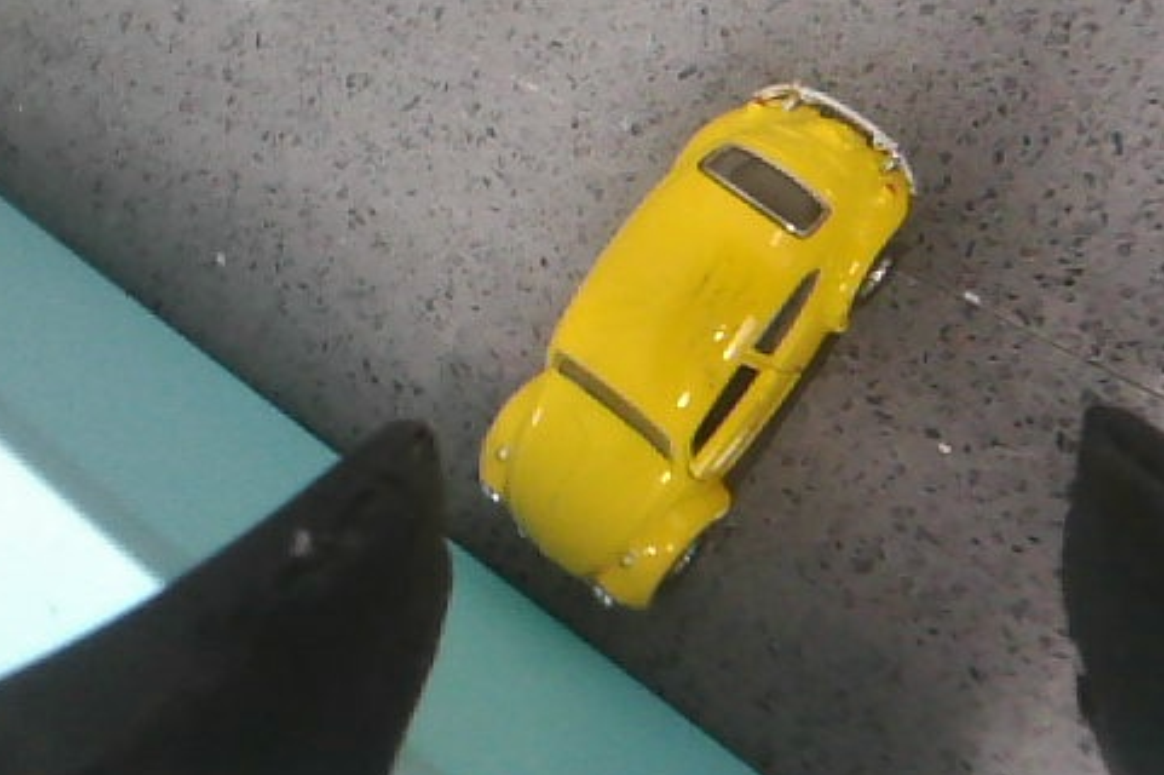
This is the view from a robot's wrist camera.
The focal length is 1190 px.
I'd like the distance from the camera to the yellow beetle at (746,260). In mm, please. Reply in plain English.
The yellow beetle at (746,260) sits 211 mm from the camera.
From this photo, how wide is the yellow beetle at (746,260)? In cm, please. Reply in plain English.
The yellow beetle at (746,260) has a width of 4 cm.
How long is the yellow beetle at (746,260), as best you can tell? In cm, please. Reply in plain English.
At full length, the yellow beetle at (746,260) measures close to 10 cm.
